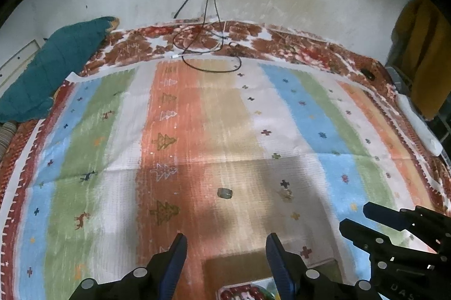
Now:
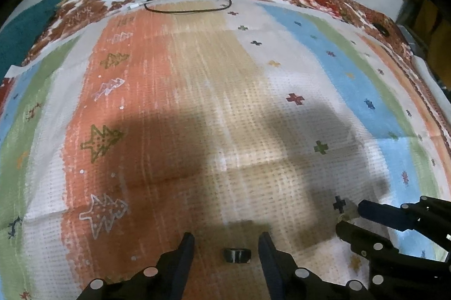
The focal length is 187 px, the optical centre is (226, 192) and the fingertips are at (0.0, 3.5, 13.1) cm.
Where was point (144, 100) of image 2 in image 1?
[187, 125]
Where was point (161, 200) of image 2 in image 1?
[194, 169]
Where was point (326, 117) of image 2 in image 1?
[283, 142]
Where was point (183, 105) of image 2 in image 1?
[207, 131]
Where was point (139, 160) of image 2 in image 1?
[184, 152]
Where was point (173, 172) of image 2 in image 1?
[201, 159]
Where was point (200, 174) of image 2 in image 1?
[213, 162]
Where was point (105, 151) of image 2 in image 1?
[166, 146]
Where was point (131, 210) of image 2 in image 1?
[179, 172]
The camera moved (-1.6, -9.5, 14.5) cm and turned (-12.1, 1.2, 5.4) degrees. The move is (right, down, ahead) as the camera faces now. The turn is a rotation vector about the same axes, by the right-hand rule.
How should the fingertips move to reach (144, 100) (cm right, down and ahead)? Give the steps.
Same point in image 1: (187, 125)
Lens distortion: too large to triangulate
Depth by eye ~ 14.8 cm
Right of the camera ~ -7.7 cm
Down from the camera ~ -8.6 cm
Offset = (right, down, depth) - fingertips = (-7.7, -8.6, 14.8) - (0.0, 3.5, 13.1) = (-7.7, -12.1, 1.7) cm
Would the fingertips close on that exact spot? no
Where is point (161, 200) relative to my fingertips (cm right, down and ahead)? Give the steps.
Same point in image 1: (194, 169)
Lens distortion: small
With the camera's turn undone = (194, 169) rotated by (12.1, -1.2, -5.4) degrees = (184, 131)
Disparity in y = 131 - 200 = -69 px
Pixels from centre = 131 - 192 = -61 px
Depth = (focal length * move down - pixels from centre * move ahead) / disparity = (187 * (-9.5) - (-61) * 14.5) / (-69) = (-1776.5 - (-884.5)) / (-69) = -892 / (-69) = 12.9 cm
Right of the camera ~ -4.7 cm
Down from the camera ~ 0.6 cm
Offset = (right, down, depth) - fingertips = (-4.7, 0.6, 12.9) - (0.0, 3.5, 13.1) = (-4.7, -2.9, -0.2) cm
Would the fingertips close on that exact spot? no
